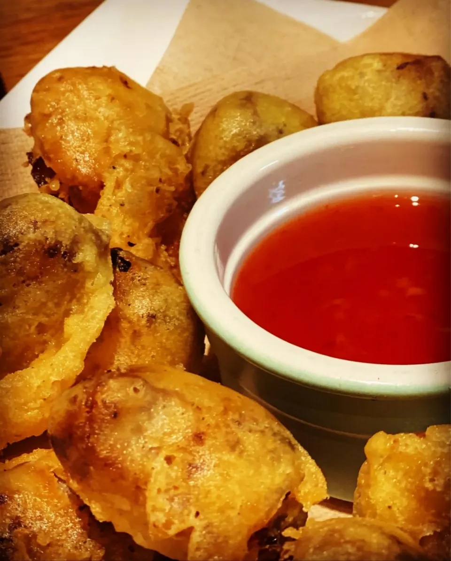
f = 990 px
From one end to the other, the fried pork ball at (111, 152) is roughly 4.6cm.
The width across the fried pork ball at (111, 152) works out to 3.2cm.
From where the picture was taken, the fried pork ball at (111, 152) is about 20.2cm away.
